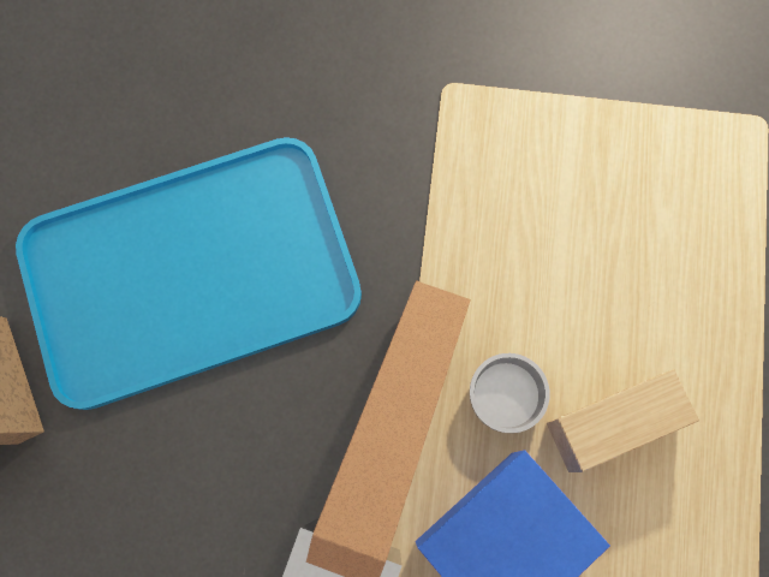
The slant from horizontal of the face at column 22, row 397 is 79 degrees.
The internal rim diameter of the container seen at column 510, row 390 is 5 centimeters.
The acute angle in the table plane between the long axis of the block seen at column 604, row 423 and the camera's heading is 69 degrees.
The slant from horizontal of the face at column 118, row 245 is 0 degrees.
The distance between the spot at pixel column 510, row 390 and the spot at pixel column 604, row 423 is 7 centimeters.
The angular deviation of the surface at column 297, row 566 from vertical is 90 degrees.
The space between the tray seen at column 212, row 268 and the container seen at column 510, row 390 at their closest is 10 centimeters.
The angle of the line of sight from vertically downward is 13 degrees.
